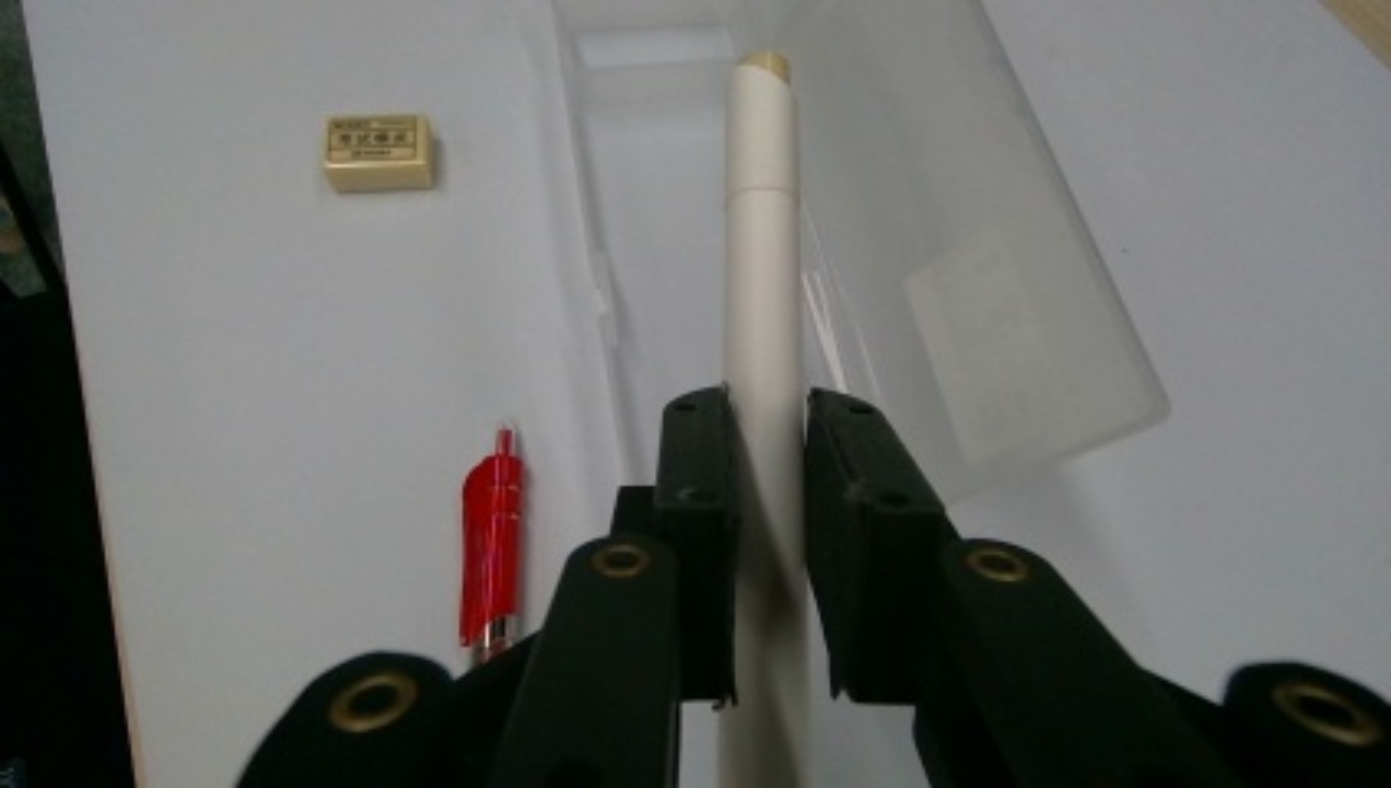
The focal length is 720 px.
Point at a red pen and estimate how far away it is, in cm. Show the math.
Location: (490, 549)
Opposite edges: (465, 540), (521, 542)
Apparent size = √((521 − 465)² + (542 − 540)²) = 56 px
Physical size ≈ 1.5 cm
Depth = focal length × physical size ÷ apparent size = 720 × 1.5 ÷ 56 = 19.3 cm
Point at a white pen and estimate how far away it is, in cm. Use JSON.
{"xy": [759, 247], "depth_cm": 9.1}
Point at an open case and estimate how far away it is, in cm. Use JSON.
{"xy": [916, 211], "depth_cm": 19.4}
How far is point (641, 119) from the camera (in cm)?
26.1
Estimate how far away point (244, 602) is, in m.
0.187
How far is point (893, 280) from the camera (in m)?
0.210
